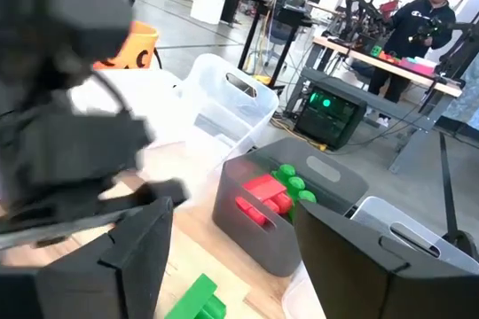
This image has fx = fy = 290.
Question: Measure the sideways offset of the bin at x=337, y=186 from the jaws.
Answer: For the bin at x=337, y=186: 0.190 meters right.

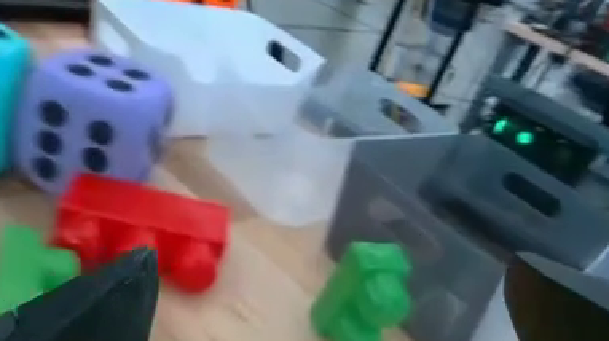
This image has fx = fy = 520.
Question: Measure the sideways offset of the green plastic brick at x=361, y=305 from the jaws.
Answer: For the green plastic brick at x=361, y=305: 0.029 meters right.

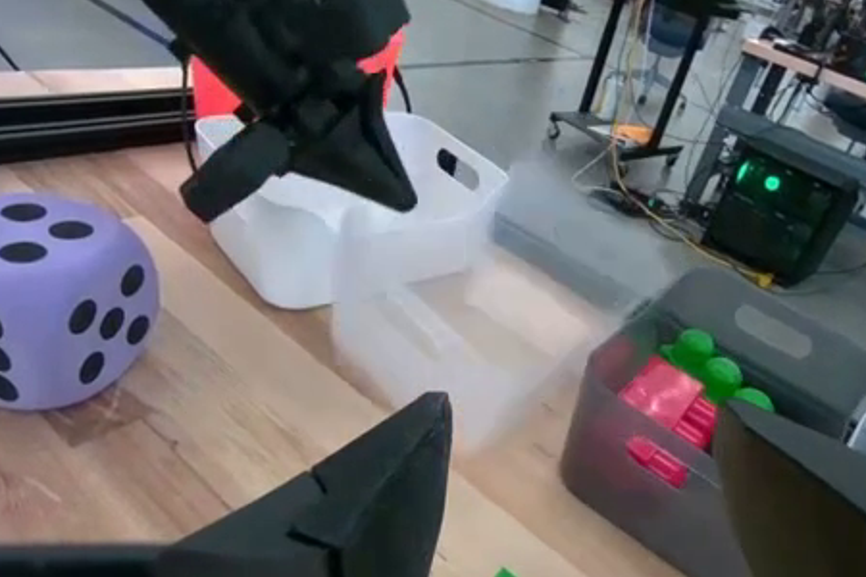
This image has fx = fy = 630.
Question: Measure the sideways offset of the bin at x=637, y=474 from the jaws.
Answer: For the bin at x=637, y=474: 0.046 meters right.

